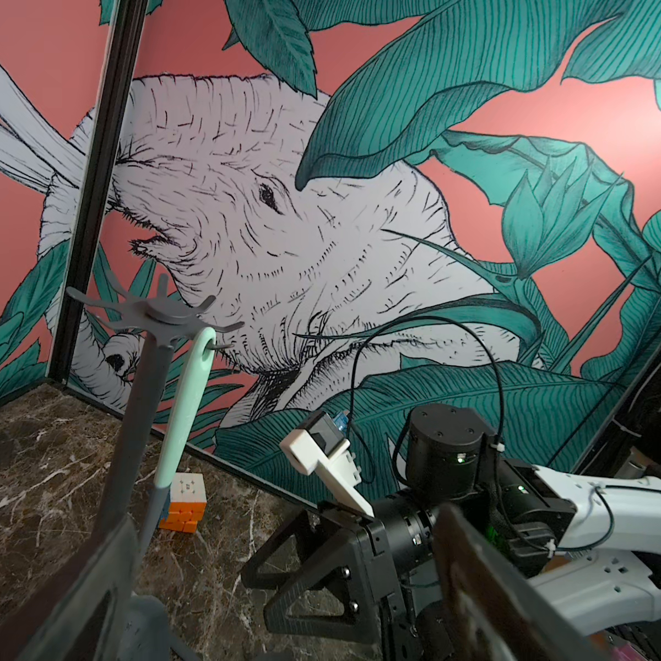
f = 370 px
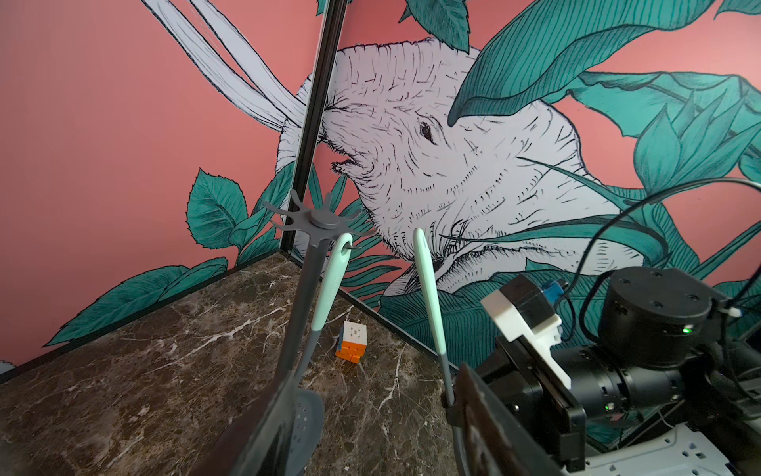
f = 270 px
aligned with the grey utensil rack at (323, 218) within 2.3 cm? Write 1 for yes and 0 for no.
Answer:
0
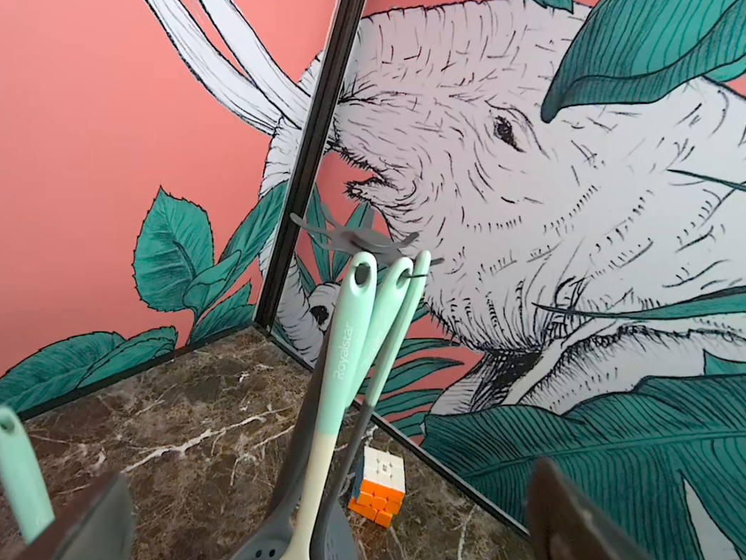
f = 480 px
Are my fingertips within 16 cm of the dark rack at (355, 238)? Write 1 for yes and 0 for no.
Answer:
0
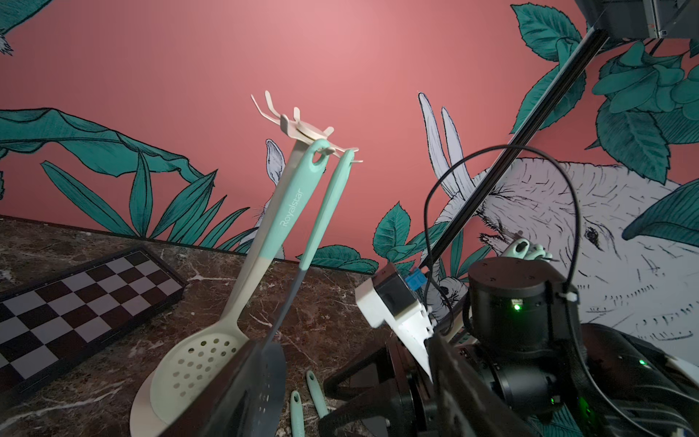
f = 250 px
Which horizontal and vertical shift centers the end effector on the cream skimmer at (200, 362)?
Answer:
Left 15.9 cm, down 17.5 cm
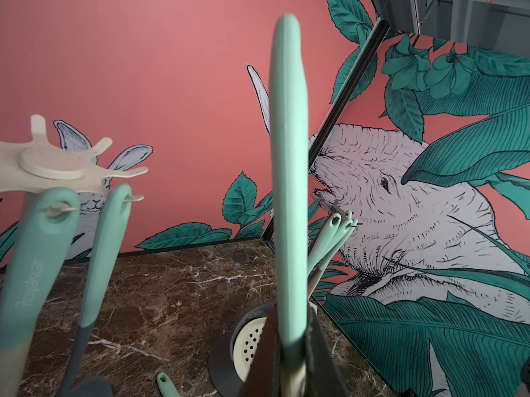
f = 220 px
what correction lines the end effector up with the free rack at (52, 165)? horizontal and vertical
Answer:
Left 13.0 cm, up 4.6 cm
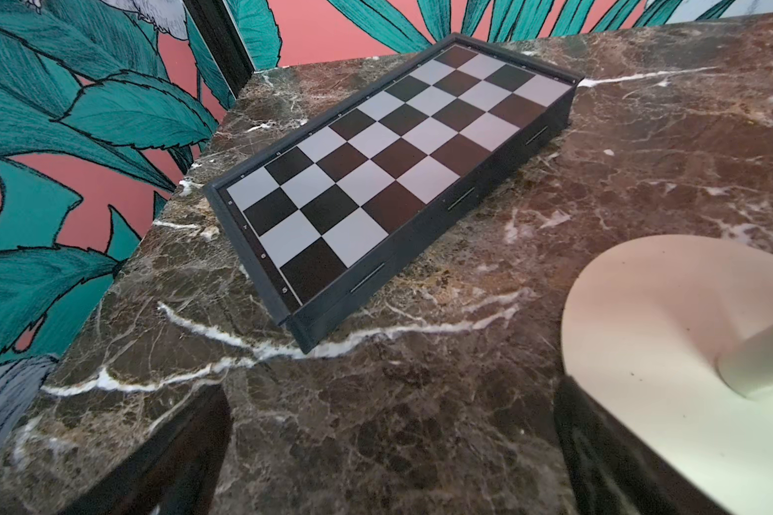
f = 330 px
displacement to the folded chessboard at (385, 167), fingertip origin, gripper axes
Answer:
Left 0.2 cm, up 1.6 cm, forward 14.1 cm
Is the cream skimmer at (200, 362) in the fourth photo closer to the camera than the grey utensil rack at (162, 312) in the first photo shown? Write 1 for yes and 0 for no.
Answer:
0
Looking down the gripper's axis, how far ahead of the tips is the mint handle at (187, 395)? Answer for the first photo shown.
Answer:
Approximately 11.1 cm
